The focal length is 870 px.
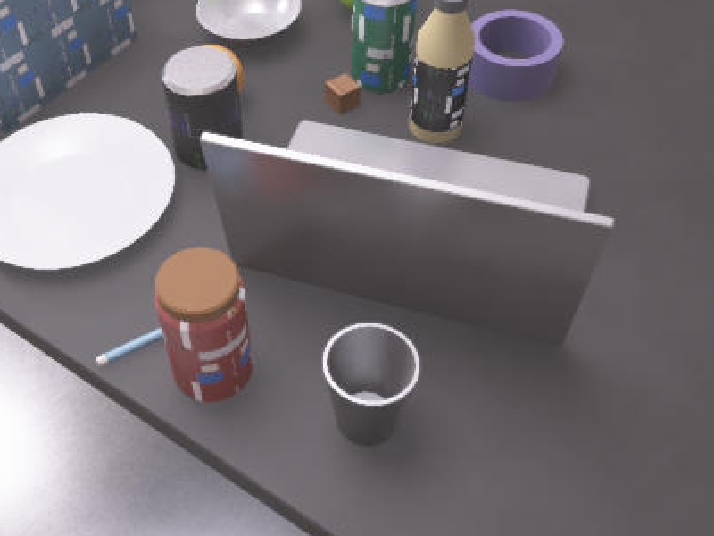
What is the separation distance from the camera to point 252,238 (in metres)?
0.764

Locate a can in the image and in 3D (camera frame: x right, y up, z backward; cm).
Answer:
[382,29], at (2.6, 24.8, -90.9)

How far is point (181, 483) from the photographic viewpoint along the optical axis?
133.4cm

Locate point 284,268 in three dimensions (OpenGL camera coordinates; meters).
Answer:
(-0.066, -0.001, -0.796)

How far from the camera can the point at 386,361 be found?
0.704 m

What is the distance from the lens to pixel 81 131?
0.913 meters

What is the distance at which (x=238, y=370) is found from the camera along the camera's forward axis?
0.707 metres

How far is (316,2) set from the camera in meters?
1.088

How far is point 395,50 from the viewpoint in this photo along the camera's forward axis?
93.3 cm

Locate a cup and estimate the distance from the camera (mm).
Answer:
[370, 376], 722 mm

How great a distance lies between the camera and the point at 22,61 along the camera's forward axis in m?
0.898

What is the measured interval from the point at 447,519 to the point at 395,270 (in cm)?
20.0

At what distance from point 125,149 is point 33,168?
10.2cm

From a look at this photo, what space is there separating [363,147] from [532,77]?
0.200 meters

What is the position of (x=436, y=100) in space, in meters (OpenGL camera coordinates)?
(0.079, 0.168, -0.888)
